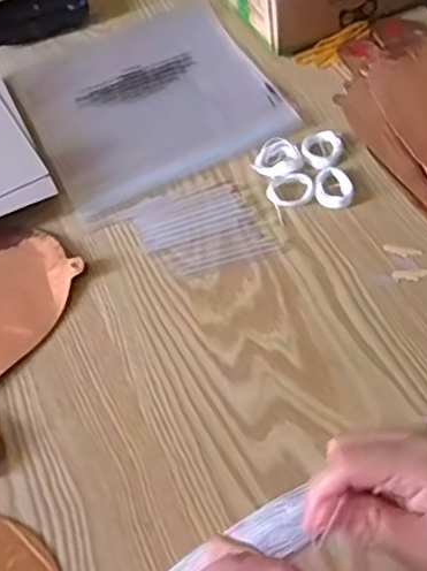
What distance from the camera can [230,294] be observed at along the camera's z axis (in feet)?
1.558

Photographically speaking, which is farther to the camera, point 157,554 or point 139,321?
point 139,321

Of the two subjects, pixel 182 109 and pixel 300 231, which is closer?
pixel 300 231

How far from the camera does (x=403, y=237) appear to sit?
1.598ft

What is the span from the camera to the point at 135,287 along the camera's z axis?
0.484m

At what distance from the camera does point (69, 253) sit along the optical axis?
50.0cm

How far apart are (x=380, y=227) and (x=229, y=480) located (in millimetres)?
214

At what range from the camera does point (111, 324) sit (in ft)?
1.544

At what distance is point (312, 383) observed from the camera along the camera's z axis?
1.423 ft

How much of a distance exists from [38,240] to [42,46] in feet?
0.814

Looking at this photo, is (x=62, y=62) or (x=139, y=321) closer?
(x=139, y=321)

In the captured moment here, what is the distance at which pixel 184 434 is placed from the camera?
42.5 cm

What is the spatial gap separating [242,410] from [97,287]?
14.0 cm

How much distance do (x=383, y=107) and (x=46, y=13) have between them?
1.164 feet

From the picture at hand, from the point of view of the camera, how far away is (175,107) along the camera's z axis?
67.1 centimetres

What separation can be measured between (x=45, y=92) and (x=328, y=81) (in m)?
0.273

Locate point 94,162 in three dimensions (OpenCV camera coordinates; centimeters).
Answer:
(-11.8, -12.4, 65.8)

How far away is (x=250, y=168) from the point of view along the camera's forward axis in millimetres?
532

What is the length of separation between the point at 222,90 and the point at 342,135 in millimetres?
183

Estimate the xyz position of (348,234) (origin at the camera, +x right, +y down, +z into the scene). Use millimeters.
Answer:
(101, -40, 493)

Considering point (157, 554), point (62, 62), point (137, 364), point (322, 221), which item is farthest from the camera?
point (62, 62)

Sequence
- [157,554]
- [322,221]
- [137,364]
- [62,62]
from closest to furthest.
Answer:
[157,554] → [137,364] → [322,221] → [62,62]

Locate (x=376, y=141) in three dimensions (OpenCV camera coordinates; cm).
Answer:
(13.5, -12.0, 53.2)
